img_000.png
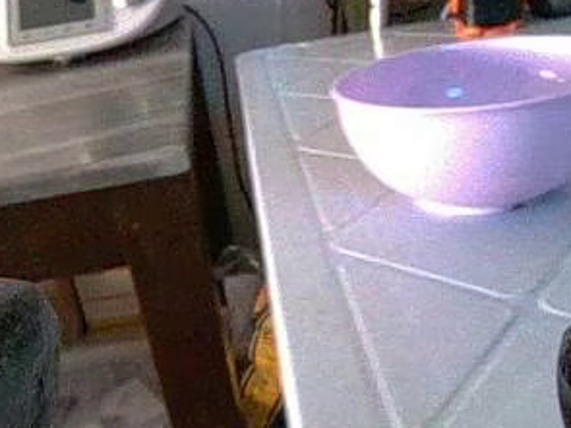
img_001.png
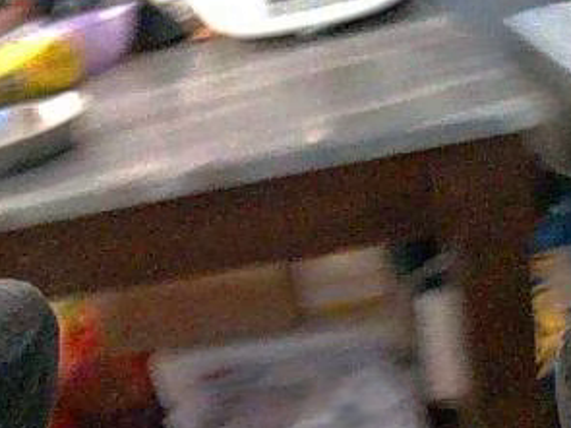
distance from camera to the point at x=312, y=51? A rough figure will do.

Approximately 80 centimeters.

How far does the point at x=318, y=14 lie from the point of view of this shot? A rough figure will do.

About 85 centimeters.

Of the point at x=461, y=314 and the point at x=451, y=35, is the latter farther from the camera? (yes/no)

Yes

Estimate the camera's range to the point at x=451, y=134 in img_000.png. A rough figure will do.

That's 33 centimeters.

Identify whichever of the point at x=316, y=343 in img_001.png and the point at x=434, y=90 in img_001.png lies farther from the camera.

The point at x=316, y=343 in img_001.png is deeper.

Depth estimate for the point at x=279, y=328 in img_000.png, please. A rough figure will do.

Its depth is about 31 centimeters.

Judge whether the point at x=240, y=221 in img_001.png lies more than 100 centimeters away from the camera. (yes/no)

No

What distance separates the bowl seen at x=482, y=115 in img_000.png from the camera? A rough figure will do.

The bowl seen at x=482, y=115 in img_000.png sits about 32 centimeters away.

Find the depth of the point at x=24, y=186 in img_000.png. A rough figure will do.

Roughly 55 centimeters.

